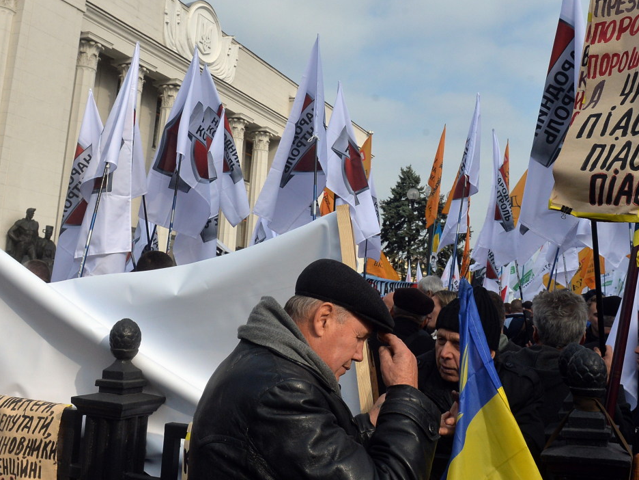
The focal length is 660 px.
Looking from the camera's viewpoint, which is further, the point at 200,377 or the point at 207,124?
the point at 207,124

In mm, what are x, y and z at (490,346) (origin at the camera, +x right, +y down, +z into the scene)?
(827, 513, 3150)

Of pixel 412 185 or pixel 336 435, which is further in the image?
pixel 412 185

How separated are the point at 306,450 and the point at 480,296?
1.88 metres

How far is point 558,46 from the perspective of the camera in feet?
15.7

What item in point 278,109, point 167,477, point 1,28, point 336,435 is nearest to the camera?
point 336,435

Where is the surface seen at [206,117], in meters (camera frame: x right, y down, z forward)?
(-1.44, -1.56, 8.50)

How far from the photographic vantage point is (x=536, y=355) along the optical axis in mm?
3578

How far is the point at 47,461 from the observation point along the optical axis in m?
2.82

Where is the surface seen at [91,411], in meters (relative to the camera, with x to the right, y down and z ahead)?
(-0.94, 0.71, 2.77)

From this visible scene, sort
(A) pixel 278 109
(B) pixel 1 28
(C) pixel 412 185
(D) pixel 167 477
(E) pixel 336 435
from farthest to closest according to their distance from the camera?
(C) pixel 412 185 → (A) pixel 278 109 → (B) pixel 1 28 → (D) pixel 167 477 → (E) pixel 336 435

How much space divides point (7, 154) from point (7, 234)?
7.78ft

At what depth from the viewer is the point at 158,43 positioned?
26.9 m

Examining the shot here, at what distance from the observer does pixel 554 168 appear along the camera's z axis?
2.95 meters

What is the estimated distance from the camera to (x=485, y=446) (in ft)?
6.96

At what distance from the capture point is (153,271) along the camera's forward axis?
3.23 meters

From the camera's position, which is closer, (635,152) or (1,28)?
(635,152)

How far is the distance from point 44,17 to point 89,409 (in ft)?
69.4

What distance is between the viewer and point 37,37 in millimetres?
20649

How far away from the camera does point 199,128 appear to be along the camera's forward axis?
836 cm

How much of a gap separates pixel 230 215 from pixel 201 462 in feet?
26.5

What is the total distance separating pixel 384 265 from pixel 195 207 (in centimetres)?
662

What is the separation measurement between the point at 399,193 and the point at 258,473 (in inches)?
1936
